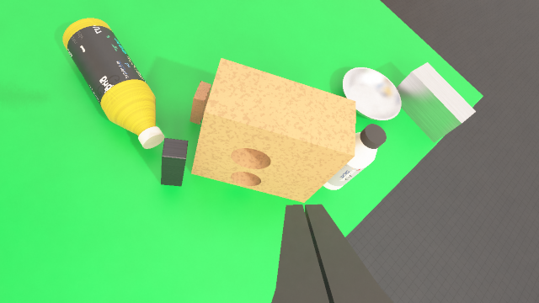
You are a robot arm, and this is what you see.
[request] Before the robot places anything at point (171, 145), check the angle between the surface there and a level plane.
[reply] about 0°
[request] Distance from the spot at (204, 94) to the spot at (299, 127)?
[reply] about 16 centimeters
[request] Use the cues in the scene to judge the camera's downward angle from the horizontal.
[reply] about 57°
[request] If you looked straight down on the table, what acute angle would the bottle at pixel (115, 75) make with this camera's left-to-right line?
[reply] about 53°
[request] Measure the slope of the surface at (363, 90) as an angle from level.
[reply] about 2°
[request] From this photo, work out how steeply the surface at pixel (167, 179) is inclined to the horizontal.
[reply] about 90°
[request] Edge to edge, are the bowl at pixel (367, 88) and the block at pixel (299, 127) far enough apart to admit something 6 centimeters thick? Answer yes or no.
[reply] yes
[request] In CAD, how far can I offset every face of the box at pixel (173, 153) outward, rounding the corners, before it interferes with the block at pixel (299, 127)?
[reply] about 1 centimeter
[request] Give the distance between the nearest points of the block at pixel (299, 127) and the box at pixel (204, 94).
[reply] about 1 centimeter
